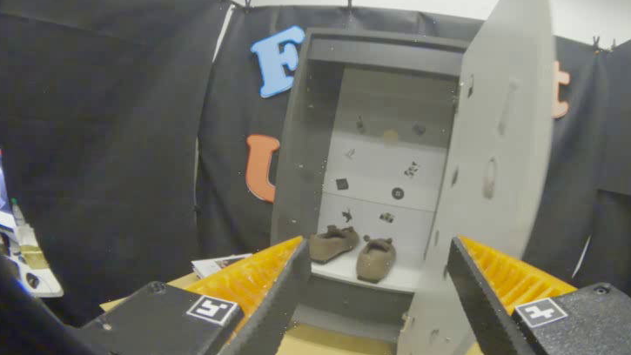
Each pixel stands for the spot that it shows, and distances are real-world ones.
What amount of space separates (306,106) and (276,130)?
0.509 meters

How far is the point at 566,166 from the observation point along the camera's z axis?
0.752 m

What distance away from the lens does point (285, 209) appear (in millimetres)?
669

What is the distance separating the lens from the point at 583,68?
0.644 meters

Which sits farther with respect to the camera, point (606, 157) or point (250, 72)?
point (250, 72)

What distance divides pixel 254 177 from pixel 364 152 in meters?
0.551

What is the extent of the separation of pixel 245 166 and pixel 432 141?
797mm

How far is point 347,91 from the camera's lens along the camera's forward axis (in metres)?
0.835

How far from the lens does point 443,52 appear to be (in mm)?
479

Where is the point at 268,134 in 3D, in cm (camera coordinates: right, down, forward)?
(-20.2, -20.0, 116.2)

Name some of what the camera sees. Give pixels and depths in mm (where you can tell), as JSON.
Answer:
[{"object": "flat pale grey cabinet door", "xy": [487, 180]}, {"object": "tall grey shoe cabinet", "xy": [318, 145], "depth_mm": 787}]

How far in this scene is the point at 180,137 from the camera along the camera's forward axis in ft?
3.901

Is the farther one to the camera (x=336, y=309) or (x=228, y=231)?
(x=228, y=231)

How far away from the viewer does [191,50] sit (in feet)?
3.575

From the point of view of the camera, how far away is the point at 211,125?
125.4 cm

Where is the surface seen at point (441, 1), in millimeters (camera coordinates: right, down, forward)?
(525, -887, 906)

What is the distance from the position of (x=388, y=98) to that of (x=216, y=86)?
0.869 metres
